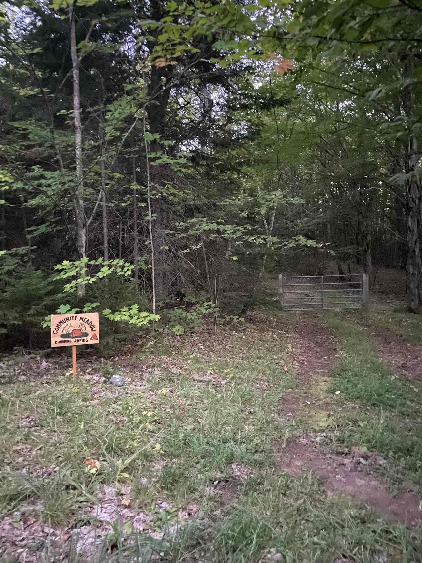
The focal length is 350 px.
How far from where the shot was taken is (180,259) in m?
9.39

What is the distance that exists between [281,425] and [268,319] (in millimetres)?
7063

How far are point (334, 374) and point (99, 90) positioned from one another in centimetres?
807

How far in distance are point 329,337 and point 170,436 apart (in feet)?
22.6

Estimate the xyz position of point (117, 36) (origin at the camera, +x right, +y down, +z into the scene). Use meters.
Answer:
(-2.08, -5.47, 7.75)

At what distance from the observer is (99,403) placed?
15.2 ft

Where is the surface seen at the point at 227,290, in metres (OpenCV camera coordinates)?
(0.50, 0.28, 10.39)

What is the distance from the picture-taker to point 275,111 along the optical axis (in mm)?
11070

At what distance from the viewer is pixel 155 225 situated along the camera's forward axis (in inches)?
356

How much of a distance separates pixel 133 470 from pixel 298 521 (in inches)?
61.5

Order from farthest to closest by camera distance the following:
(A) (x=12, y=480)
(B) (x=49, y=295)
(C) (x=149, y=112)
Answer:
(C) (x=149, y=112), (B) (x=49, y=295), (A) (x=12, y=480)

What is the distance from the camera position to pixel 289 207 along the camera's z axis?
16062 millimetres

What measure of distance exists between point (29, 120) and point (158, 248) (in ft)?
12.5

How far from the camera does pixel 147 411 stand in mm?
4523

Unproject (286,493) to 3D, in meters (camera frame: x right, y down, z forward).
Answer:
(0.69, 1.93, 3.17)

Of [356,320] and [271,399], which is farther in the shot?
[356,320]

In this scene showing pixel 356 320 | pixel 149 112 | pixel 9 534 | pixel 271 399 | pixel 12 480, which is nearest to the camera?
pixel 9 534

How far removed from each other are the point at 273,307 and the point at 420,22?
11.1m

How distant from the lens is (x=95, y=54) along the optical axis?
25.0 feet

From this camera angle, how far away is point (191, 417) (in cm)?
451

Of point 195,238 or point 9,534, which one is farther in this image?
point 195,238

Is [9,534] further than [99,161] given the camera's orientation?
No

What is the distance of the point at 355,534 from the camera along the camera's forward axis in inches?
104
